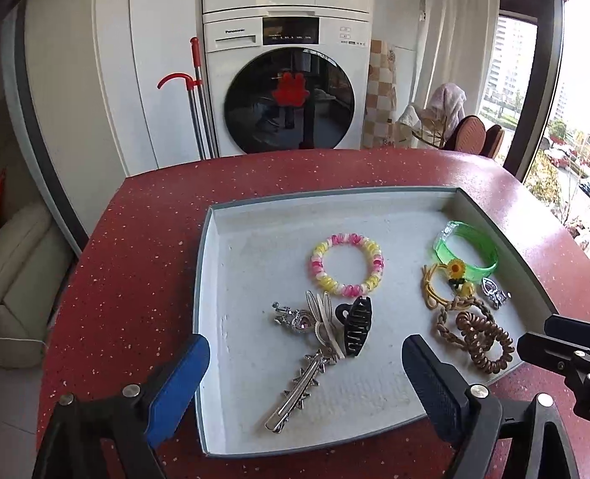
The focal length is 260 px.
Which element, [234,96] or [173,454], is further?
[234,96]

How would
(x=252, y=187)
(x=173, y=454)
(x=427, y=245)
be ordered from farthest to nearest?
(x=252, y=187) > (x=427, y=245) > (x=173, y=454)

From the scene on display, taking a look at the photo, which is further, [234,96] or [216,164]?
[234,96]

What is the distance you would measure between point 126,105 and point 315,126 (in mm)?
700

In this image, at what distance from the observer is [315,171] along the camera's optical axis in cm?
35.9

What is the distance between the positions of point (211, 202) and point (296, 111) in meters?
0.752

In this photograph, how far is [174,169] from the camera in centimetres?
38.8

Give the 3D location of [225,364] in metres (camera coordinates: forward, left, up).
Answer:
(0.161, 0.049, -0.085)

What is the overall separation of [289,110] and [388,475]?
1024mm

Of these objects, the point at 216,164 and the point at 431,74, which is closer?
the point at 216,164

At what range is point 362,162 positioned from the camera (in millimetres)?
383

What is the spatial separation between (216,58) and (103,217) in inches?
28.21

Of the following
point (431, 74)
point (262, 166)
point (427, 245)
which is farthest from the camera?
point (431, 74)

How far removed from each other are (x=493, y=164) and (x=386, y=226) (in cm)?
40.3

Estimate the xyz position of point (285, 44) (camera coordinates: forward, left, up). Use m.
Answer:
(0.719, 0.041, 0.684)

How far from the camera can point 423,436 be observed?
117 mm

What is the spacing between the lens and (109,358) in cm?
16.0

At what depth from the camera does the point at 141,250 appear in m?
0.252

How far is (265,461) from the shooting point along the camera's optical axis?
113 millimetres

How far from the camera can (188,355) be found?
0.295 ft

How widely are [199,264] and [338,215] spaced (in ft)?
0.487

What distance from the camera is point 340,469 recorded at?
0.107 metres

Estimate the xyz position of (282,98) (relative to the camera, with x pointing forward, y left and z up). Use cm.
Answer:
(86.1, 5.0, 52.2)
